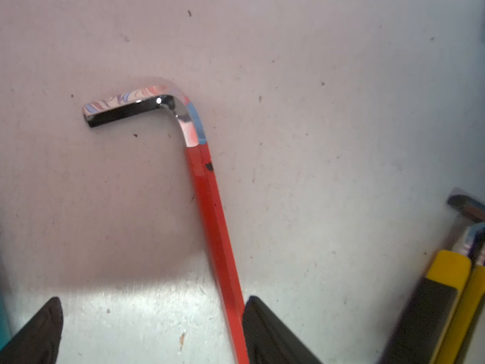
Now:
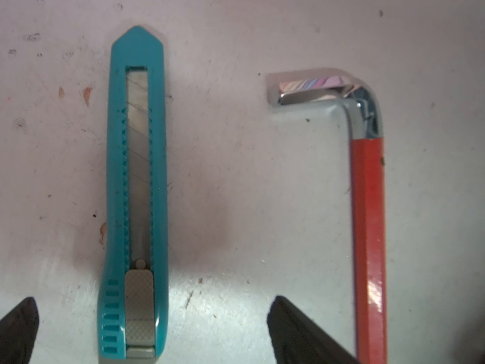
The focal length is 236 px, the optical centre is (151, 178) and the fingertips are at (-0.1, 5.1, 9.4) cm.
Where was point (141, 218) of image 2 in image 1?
out of view
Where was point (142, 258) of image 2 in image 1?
out of view
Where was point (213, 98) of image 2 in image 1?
[26, 129]
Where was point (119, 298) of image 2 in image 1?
out of view
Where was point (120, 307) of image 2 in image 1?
out of view
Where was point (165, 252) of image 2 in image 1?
out of view
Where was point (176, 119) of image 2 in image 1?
out of view
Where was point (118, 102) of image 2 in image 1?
out of view
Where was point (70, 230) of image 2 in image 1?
out of view
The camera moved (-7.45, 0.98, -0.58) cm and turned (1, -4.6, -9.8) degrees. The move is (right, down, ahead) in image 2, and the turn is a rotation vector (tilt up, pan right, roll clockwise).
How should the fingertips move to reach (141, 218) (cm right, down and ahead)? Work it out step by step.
Match in image 1: out of view, so can't triangulate
Depth ≈ 11.4 cm
Right of the camera ≈ -0.4 cm
Down from the camera ≈ 1.8 cm
Offset = (right, down, depth) − fingertips = (-0.4, 1.8, 11.4) − (-0.1, 5.1, 9.4) = (-0.3, -3.3, 2.0) cm
Between the fingers? no
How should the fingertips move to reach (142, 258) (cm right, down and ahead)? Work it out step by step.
Match in image 1: out of view, so can't triangulate
Depth ≈ 11.4 cm
Right of the camera ≈ -0.4 cm
Down from the camera ≈ 3.6 cm
Offset = (right, down, depth) − fingertips = (-0.4, 3.6, 11.4) − (-0.1, 5.1, 9.4) = (-0.3, -1.5, 2.0) cm
Between the fingers? no
